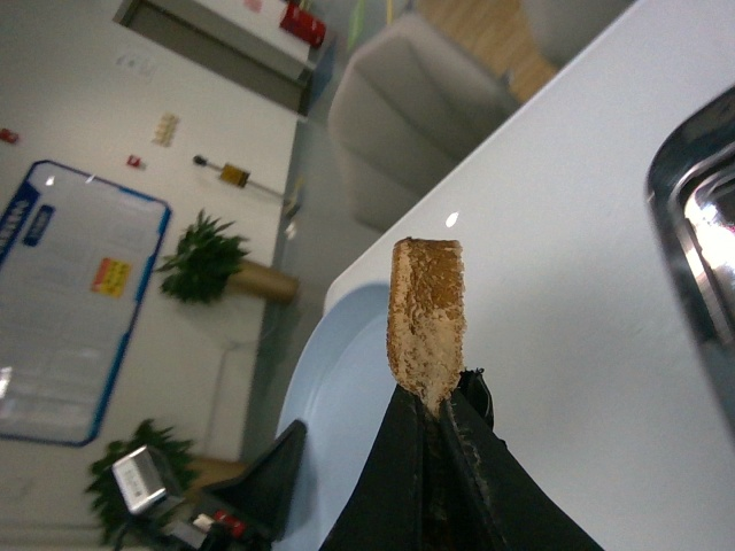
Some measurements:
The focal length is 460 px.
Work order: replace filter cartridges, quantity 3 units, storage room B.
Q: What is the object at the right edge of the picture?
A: It is a shiny, dark metallic tray or container, only partly in view.
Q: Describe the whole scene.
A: A dark gripper holds a piece of bread above a white table. The view is tilted, with a chair beside the table. Behind it are potted plants and a blue-framed whiteboard on a pale wall.
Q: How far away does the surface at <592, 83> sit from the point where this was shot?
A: around 578 mm
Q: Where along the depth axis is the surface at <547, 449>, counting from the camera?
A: around 478 mm
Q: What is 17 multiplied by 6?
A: 17 multiplied by 6 is 102.
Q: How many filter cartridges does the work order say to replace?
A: 3 units
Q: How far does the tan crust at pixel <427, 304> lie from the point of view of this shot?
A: around 98 mm
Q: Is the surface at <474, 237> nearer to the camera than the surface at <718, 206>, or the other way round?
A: the surface at <718, 206>
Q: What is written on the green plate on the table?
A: The plate is pale blue, and no writing is visible on it.
